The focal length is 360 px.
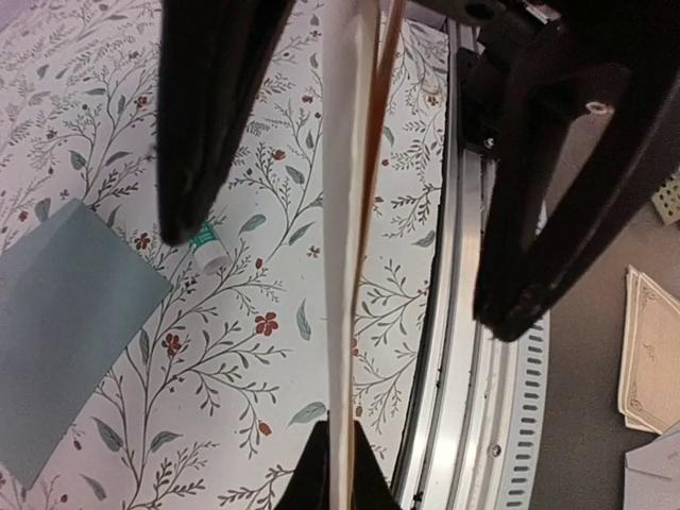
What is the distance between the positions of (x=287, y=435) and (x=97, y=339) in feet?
0.53

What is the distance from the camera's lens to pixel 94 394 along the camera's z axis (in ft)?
0.70

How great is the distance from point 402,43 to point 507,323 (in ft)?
1.56

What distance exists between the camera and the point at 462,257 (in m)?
0.32

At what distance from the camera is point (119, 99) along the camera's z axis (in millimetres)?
316

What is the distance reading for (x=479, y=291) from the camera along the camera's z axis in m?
0.07

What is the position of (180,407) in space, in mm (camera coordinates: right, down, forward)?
(-112, 112, 227)

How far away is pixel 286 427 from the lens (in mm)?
237

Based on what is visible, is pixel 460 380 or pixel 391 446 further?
pixel 460 380

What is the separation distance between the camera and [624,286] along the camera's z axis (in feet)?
1.15

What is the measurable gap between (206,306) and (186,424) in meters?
0.09

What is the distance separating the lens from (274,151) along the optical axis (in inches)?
12.72

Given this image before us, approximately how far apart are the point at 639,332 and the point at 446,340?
0.28 meters

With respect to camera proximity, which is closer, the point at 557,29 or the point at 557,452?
the point at 557,29

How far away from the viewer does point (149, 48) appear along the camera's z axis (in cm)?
35.2

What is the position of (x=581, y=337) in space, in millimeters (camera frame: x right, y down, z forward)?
(254, 90, 310)

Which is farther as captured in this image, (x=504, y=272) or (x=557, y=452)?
(x=557, y=452)

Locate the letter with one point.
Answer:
(345, 267)
